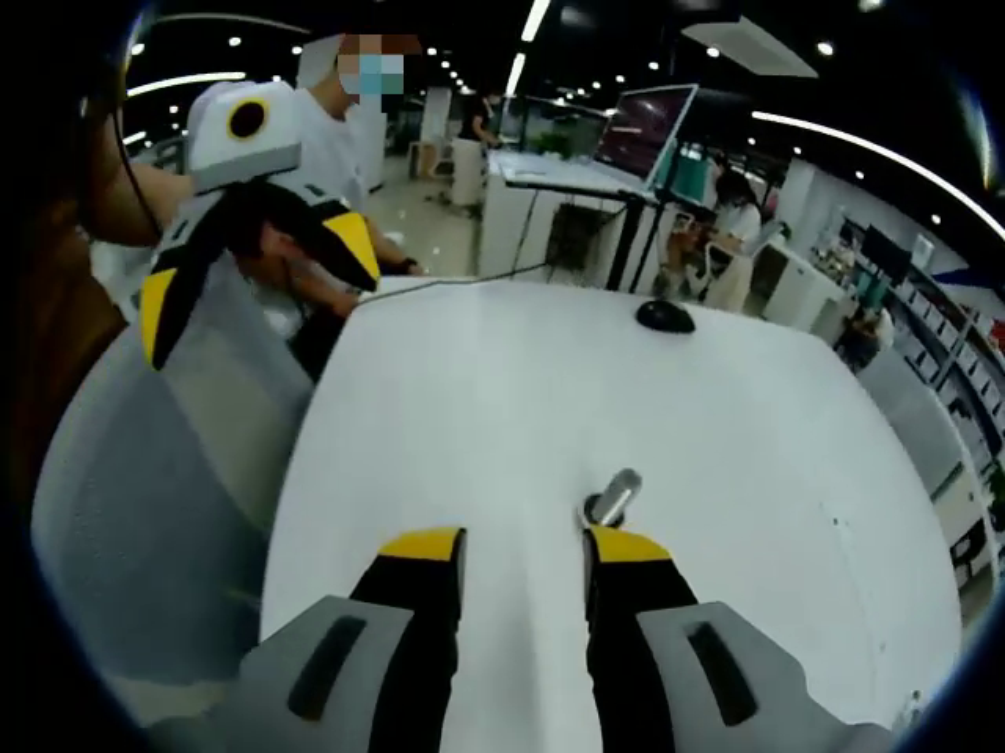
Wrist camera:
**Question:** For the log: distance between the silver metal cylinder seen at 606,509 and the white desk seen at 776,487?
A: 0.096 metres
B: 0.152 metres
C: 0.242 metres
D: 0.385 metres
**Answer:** C

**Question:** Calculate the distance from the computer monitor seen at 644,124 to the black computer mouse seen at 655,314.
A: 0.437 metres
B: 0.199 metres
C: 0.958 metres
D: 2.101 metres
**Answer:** A

